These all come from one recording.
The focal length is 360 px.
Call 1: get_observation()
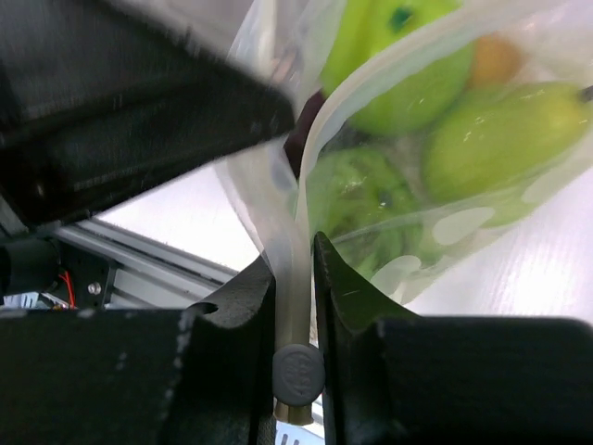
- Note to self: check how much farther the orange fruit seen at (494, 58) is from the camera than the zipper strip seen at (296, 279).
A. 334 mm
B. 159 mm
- B
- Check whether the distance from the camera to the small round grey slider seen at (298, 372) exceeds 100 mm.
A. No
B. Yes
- A
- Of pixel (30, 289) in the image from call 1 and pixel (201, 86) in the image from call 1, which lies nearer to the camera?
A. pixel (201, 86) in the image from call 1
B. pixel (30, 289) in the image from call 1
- A
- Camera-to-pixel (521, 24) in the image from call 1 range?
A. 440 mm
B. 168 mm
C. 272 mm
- C
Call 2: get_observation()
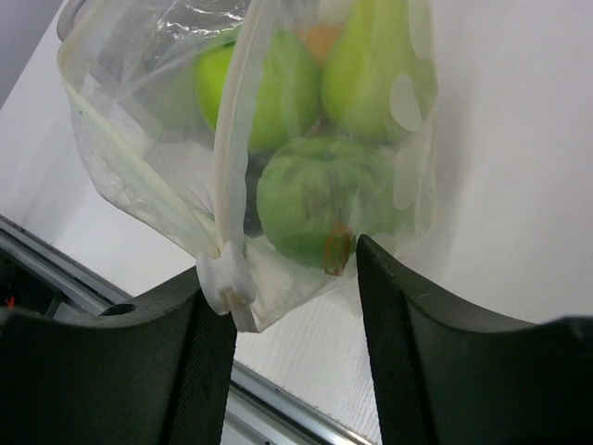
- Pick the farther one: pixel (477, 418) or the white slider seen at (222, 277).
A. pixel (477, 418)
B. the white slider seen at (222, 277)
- B
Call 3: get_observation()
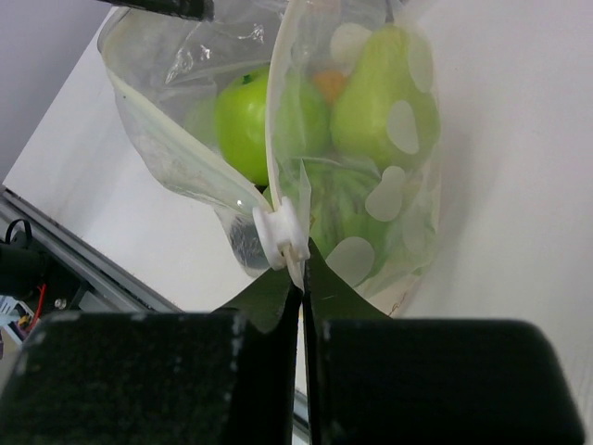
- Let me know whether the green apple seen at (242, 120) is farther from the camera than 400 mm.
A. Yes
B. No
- B
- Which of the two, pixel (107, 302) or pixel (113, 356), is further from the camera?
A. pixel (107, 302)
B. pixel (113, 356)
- A
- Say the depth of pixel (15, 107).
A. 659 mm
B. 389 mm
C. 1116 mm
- A
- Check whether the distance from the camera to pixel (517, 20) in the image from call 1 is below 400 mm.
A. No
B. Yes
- B
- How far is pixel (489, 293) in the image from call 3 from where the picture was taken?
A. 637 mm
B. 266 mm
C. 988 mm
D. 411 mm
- B
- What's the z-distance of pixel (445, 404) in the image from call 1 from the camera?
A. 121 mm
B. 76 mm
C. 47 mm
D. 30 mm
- D
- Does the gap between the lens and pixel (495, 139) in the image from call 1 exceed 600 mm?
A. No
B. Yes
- A
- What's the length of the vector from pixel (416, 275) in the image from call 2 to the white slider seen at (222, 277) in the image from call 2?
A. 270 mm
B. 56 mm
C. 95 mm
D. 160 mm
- B
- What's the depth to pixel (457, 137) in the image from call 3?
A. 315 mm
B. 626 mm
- A
